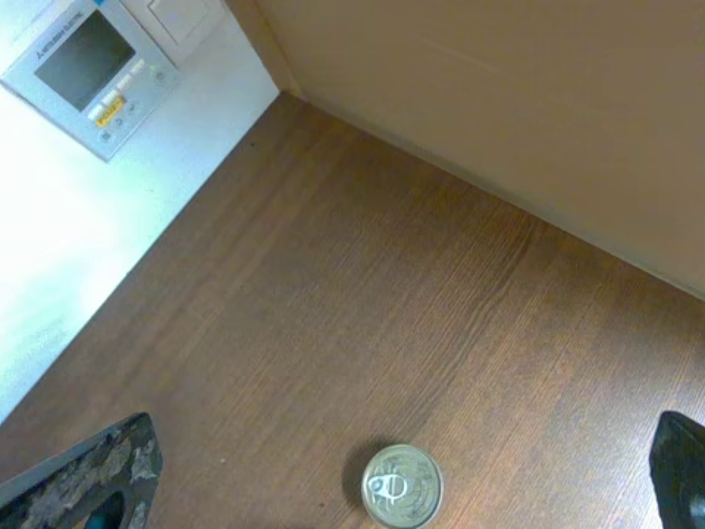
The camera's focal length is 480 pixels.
fingertips to the metal can, full move in tool frame pls
[1] left by 0.01m, up by 0.30m, forward by 0.25m
[2] left by 0.01m, down by 0.30m, forward by 0.25m
-> 2
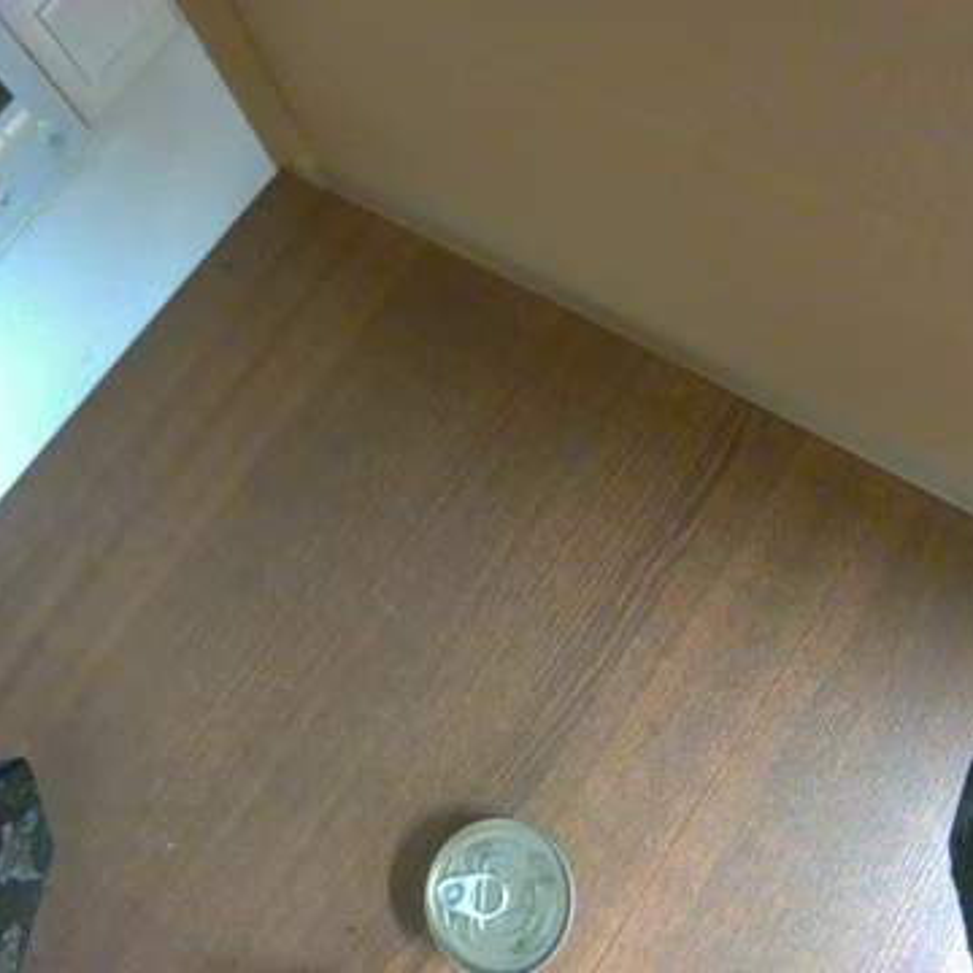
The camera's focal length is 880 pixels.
fingertips to the metal can, full move in tool frame pls
[1] left by 0.01m, down by 0.30m, forward by 0.25m
[2] left by 0.01m, up by 0.30m, forward by 0.25m
-> 1
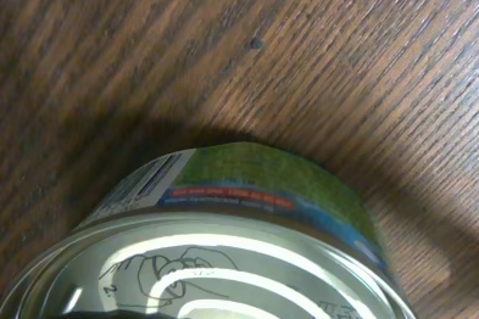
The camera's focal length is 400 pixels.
fingertips to the metal can, full move in tool frame pls
[1] left by 0.01m, up by 0.03m, back by 0.02m
[2] left by 0.01m, down by 0.03m, back by 0.02m
-> 1
